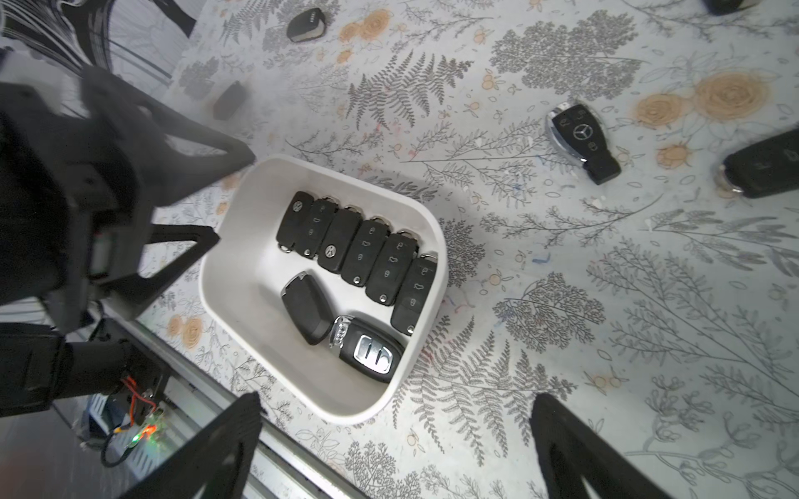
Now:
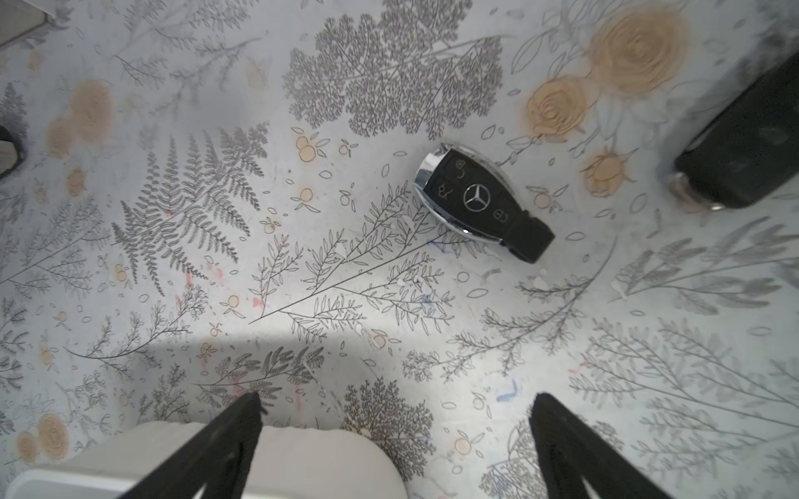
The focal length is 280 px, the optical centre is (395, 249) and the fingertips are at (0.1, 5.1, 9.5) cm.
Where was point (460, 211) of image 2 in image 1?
[568, 136]
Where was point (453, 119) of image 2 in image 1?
[588, 95]
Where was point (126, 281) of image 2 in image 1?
[341, 115]
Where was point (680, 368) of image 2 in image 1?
[668, 287]
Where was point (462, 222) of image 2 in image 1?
[566, 142]
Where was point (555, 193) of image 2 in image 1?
[634, 156]
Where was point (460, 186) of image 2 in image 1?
[575, 123]
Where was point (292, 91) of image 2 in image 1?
[497, 50]
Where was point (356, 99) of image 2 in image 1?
[533, 66]
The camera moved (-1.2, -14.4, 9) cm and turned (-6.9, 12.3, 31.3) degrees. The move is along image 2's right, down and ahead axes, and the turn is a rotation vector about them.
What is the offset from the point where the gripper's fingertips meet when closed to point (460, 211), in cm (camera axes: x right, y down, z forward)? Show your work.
Same point in image 1: (568, 136)
Lens distortion: small
With the camera's turn undone = (568, 136) rotated by (6.9, -12.3, -31.3) degrees = (417, 48)
Disparity in y = 48 - 211 = -163 px
Pixels from centre = 48 - 249 = -201 px
Depth = (focal length * move down - pixels from centre * move ahead) / disparity = (280 * (-14.4) - (-201) * 9) / (-163) = (-4032 - (-1809)) / (-163) = -2223 / (-163) = 13.6 cm
Right of the camera: about 3.2 cm
Down from the camera: about -1.7 cm
Offset = (right, down, depth) - fingertips = (3.2, -1.7, 13.6) - (0.1, 5.1, 9.5) = (3.1, -6.8, 4.1) cm
Is that point where the fingertips would close? no
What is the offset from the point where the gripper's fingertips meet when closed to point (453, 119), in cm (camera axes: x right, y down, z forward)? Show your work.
Same point in image 1: (588, 95)
Lens distortion: small
With the camera's turn undone = (588, 95) rotated by (6.9, -12.3, -31.3) degrees = (413, -1)
Disparity in y = -1 - 119 = -120 px
Pixels from centre = -1 - 249 = -250 px
Depth = (focal length * move down - pixels from centre * move ahead) / disparity = (280 * (-14.4) - (-250) * 9) / (-120) = (-4032 - (-2250)) / (-120) = -1782 / (-120) = 14.8 cm
Right of the camera: about 3.1 cm
Down from the camera: about -6.4 cm
Offset = (right, down, depth) - fingertips = (3.1, -6.4, 14.8) - (0.1, 5.1, 9.5) = (3.0, -11.5, 5.3) cm
Is that point where the fingertips would close? no
